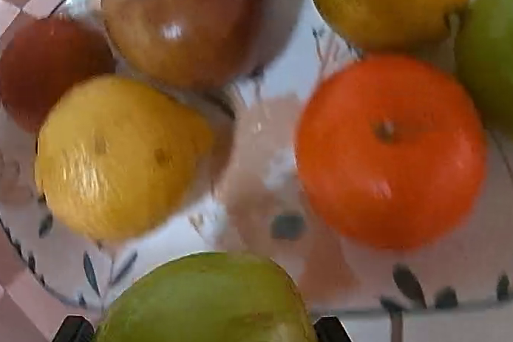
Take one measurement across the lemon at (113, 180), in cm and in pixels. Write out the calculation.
Real span: about 5.8 cm
Edge pixels: (85, 238), (159, 90)
Span in the image = sqrt((159 - 85)^2 + (238 - 90)^2) = 165 px
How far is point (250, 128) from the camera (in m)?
0.186
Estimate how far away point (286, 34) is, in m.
0.182
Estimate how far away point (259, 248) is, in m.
0.177
